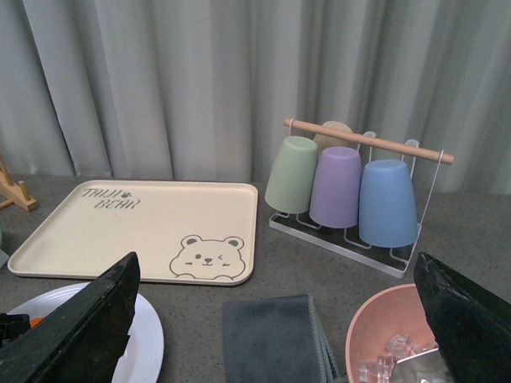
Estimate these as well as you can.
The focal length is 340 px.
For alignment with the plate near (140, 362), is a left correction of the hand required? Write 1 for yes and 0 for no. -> 1
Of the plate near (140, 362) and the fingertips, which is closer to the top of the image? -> the fingertips
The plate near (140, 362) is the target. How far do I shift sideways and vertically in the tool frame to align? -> left 0.120 m, then down 0.280 m
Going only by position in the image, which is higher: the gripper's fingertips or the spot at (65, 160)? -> the spot at (65, 160)
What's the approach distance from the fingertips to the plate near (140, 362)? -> ~0.141 m
